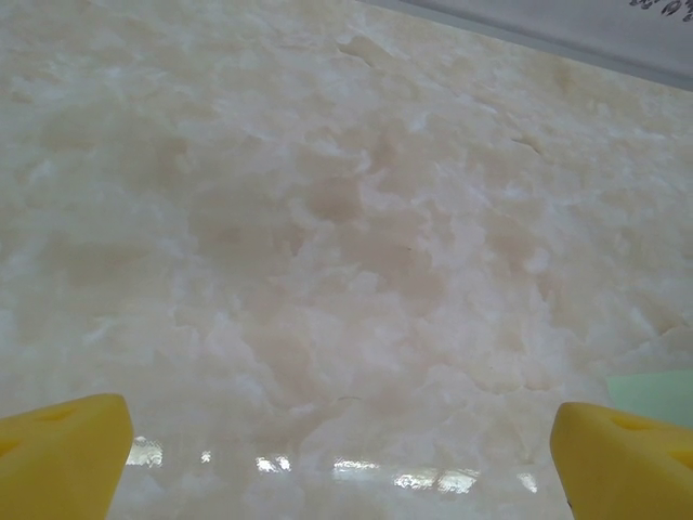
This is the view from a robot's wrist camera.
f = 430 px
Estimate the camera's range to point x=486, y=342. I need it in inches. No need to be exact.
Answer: Looks like 11 inches.
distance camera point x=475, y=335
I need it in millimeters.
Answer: I'd estimate 276 millimeters.
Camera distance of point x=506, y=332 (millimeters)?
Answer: Depth: 282 millimeters.
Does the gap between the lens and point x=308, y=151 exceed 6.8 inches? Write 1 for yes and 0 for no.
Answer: 1
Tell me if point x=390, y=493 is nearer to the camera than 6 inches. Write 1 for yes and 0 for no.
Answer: 0
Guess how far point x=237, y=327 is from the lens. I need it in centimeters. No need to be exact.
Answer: Depth: 24 centimeters.
